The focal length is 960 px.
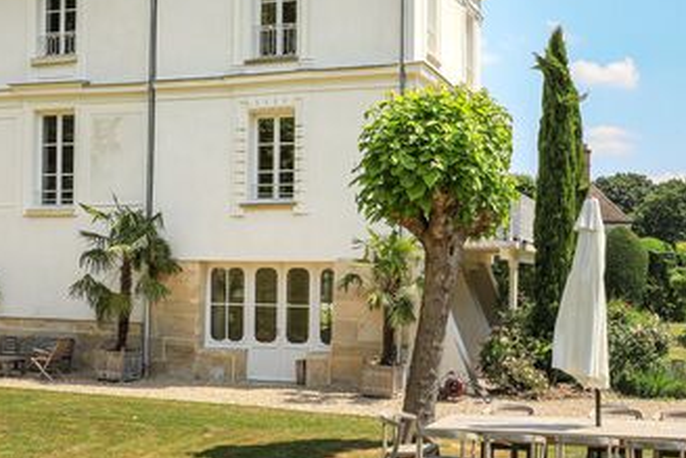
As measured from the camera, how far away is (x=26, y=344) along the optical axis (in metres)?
20.4

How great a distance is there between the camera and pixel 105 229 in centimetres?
2004

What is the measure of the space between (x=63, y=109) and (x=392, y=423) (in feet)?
44.5

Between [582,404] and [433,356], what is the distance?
4948mm

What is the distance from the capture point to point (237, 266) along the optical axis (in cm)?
1920

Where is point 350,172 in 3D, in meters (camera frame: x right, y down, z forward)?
(0.16, -1.04, 18.13)

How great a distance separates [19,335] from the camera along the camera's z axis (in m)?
20.6

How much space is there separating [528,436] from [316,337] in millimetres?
10177

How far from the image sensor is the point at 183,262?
757 inches

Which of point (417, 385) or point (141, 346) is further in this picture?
point (141, 346)

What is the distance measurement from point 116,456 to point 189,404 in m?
4.18

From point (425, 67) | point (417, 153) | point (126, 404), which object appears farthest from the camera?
point (425, 67)

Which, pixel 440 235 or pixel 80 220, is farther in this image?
pixel 80 220

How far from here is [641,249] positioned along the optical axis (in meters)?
37.6

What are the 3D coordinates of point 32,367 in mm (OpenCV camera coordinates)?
(-6178, 2785, 19687)

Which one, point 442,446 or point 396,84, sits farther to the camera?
point 396,84

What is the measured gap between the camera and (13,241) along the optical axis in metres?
21.0

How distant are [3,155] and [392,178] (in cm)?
1291

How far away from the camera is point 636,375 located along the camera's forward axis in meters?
17.4

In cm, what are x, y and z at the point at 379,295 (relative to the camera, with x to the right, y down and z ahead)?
(66, 118, 1679)

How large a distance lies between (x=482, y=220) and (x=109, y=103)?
11.2m

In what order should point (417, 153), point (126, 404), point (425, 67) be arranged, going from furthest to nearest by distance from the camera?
point (425, 67)
point (126, 404)
point (417, 153)

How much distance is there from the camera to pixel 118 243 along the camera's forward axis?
1882 centimetres
